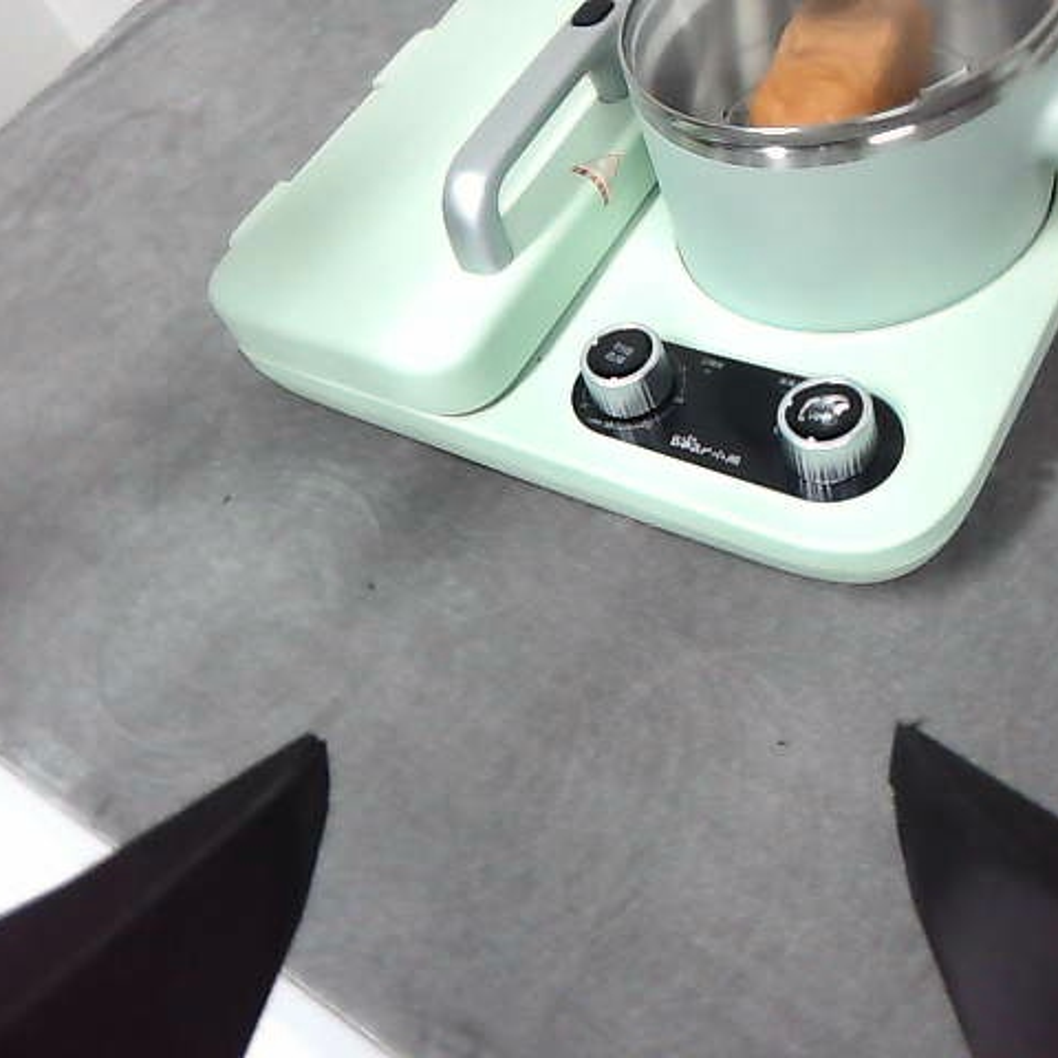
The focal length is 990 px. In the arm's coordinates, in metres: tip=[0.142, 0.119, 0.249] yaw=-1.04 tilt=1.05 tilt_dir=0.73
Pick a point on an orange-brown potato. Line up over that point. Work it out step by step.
Orange-brown potato: pixel (838, 67)
Where the gripper would land: below the picture
Gap right in the picture ≈ 0.053 m
Gap up in the picture ≈ 0.283 m
Picture right, in the arm's axes = (cos(yaw), sin(yaw)) = (cos(-1.04), sin(-1.04)) = (0.506, -0.862)
Picture up, in the arm's axes = (-sin(yaw), cos(yaw)) = (0.862, 0.506)
Move = gap right * picture right + gap up * picture up = 0.053 * (0.506, -0.862) + 0.283 * (0.862, 0.506) = (0.271, 0.098) m
Target = tip + move = (0.142, 0.119) + (0.271, 0.098) = (0.413, 0.217) m
Distance to move = sqrt(0.271^2 + 0.098^2) = 0.288 m
Lined up before the move (within 0.02 m)? 0.288 >= 0.02, so no
